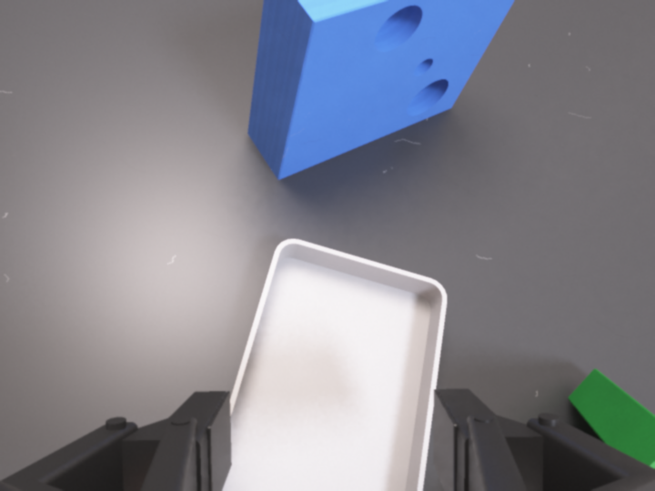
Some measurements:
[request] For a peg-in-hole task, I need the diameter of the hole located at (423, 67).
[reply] 1.0 centimetres.
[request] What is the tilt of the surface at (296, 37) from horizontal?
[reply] 90 deg.
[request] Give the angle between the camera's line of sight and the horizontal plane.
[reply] 61 deg.
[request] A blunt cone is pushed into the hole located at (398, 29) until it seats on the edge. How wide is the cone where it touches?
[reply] 2.0 centimetres.
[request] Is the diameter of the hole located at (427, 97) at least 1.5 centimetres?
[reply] Yes.
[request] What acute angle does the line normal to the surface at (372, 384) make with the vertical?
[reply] 0 deg.
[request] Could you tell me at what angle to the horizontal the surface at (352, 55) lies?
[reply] 90 deg.
